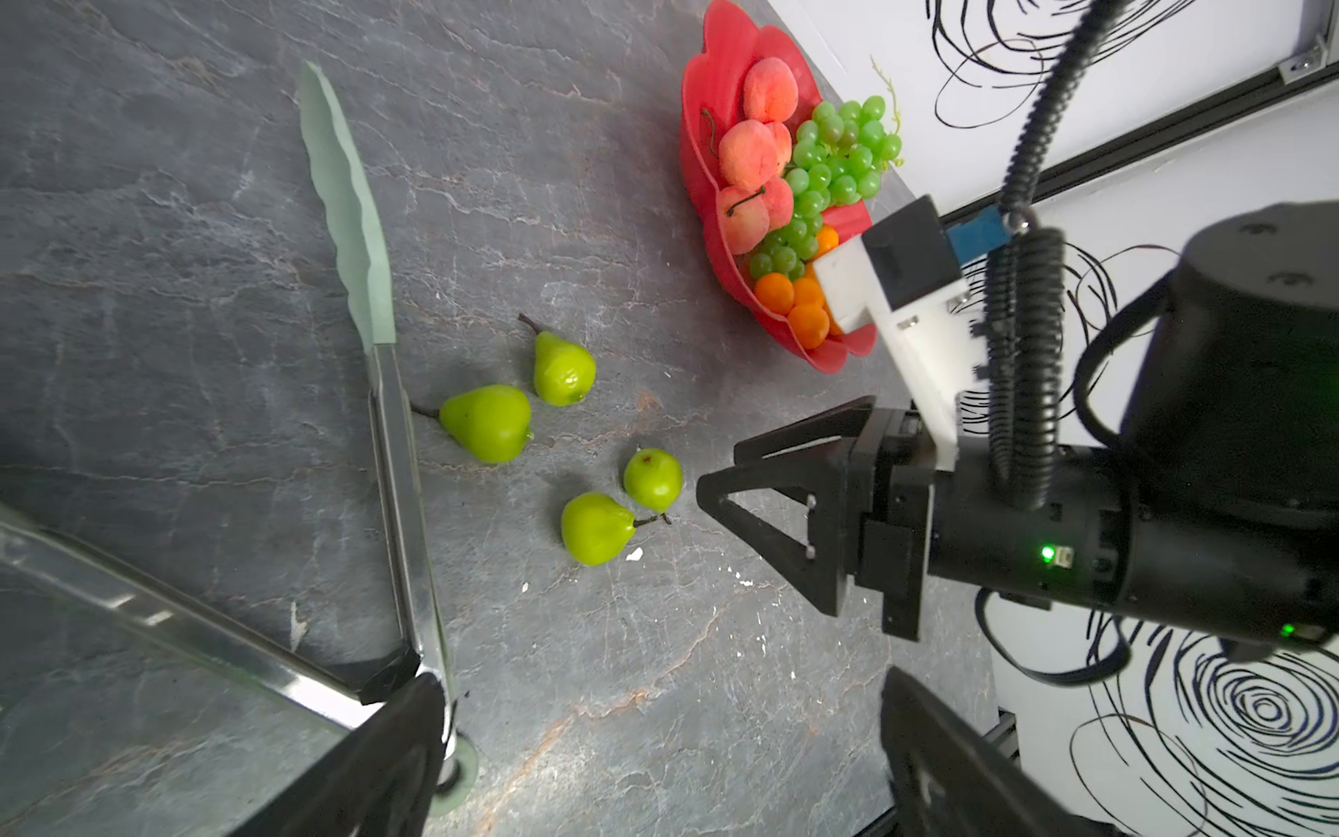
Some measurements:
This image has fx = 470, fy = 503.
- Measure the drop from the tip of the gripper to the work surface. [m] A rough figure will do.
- Roughly 0.13 metres.
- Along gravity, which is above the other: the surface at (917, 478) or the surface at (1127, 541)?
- The surface at (1127, 541).
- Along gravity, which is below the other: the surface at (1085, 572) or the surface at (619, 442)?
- The surface at (619, 442).
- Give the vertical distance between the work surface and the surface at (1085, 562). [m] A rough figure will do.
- Roughly 0.18 metres.
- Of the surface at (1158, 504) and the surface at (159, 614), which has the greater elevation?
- The surface at (1158, 504).
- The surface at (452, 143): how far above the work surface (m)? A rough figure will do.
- Roughly 0.00 metres.
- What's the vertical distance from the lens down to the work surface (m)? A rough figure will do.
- Roughly 0.20 metres.
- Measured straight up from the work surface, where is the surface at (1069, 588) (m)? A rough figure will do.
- Roughly 0.17 metres.
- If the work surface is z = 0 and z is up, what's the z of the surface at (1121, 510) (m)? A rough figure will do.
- Roughly 0.19 metres.
